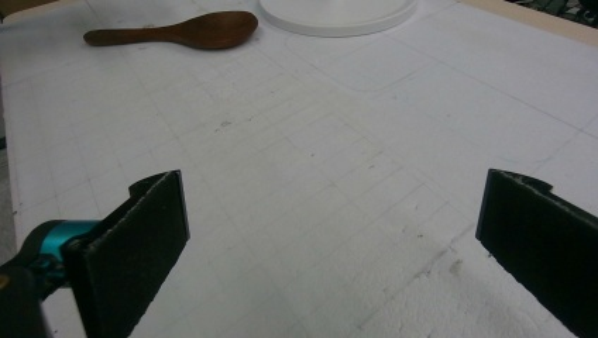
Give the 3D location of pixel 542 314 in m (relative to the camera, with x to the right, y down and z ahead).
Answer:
(0.124, 0.074, 0.154)

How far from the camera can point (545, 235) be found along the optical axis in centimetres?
6.6

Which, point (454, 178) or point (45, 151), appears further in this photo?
point (45, 151)

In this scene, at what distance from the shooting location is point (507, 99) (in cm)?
26.1

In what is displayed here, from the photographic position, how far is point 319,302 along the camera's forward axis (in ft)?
0.541

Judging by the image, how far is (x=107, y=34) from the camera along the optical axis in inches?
14.51

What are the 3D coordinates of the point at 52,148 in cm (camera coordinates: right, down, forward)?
(-20.9, -1.7, 25.9)

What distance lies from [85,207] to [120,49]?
231mm

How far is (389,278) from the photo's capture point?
0.561ft

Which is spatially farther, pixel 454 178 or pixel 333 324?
pixel 454 178

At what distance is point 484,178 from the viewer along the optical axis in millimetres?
210

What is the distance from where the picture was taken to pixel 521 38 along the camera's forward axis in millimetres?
319

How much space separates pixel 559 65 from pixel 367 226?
0.258 metres

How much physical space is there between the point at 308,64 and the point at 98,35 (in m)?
0.263

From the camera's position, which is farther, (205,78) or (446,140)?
(205,78)

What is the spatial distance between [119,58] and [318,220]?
311mm

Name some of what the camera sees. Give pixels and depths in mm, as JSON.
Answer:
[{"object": "mat", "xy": [339, 175], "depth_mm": 219}]

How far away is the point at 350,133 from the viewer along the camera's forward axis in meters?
0.246
